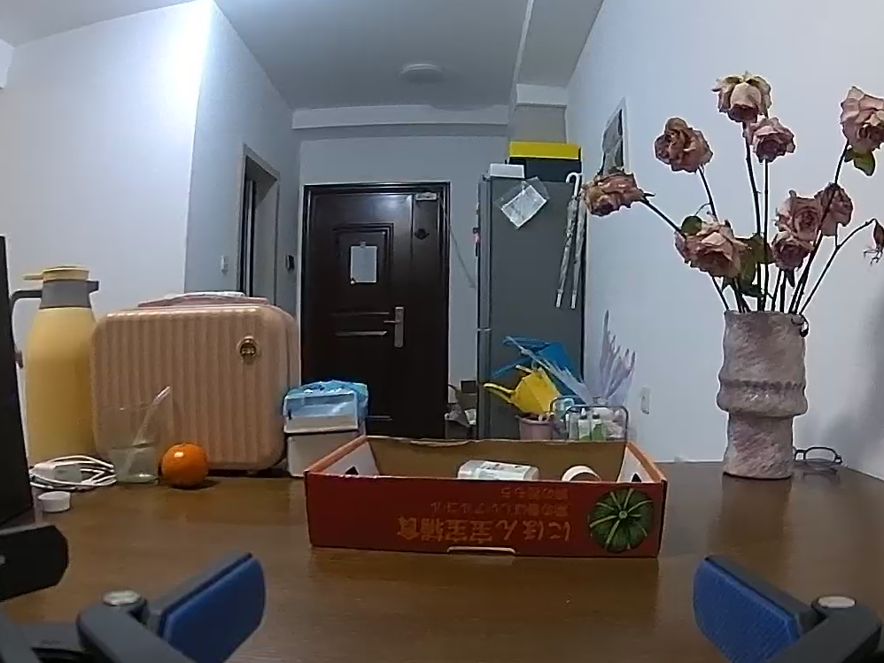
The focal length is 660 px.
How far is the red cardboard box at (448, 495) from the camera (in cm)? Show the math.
True size ≈ 32.1 cm
Opposite edges: (305, 492), (665, 501)
Size in the image = √((665 − 305)² + (501 − 492)²) = 360 px
Distance from the camera = focal length × true size ÷ size in the image = 660 × 32.1 ÷ 360 = 58.9 cm
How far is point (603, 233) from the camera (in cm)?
297.3
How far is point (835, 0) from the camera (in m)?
0.86
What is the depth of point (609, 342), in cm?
283.2
